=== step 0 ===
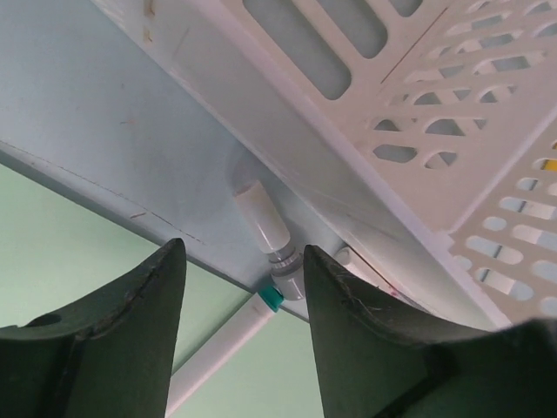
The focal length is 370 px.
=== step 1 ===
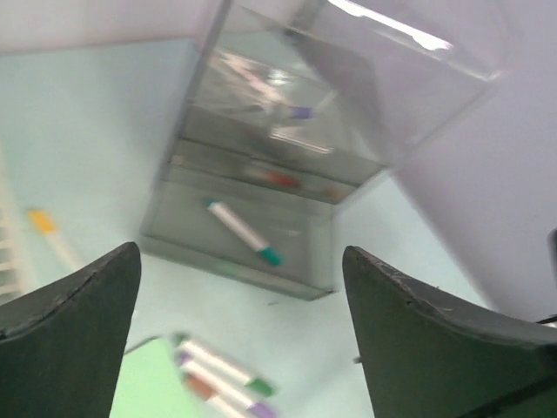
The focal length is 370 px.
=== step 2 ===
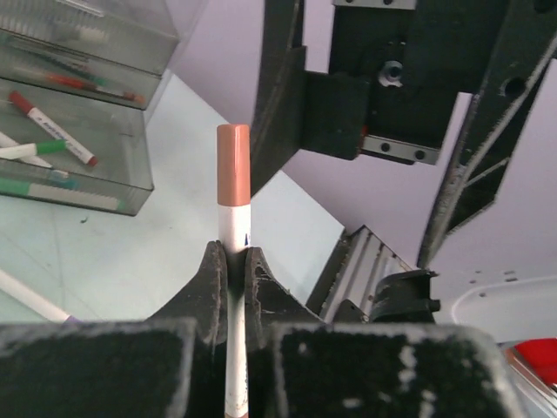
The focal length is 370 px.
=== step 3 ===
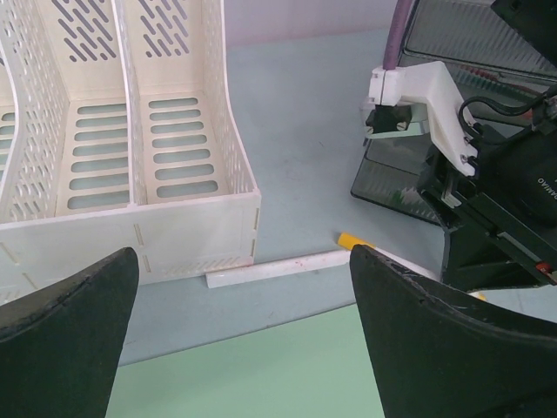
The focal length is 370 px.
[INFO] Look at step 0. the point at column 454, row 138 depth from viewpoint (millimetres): 108
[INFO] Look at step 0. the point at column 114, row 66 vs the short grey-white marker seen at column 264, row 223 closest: point at column 114, row 66
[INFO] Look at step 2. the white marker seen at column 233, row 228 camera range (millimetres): 138
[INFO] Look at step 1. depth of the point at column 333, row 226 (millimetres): 583
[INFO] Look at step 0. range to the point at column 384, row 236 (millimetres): 108
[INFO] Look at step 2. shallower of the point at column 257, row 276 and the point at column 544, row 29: point at column 257, row 276
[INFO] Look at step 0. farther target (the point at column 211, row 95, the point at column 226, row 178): point at column 226, row 178
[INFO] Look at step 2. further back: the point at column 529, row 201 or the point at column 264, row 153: point at column 529, row 201
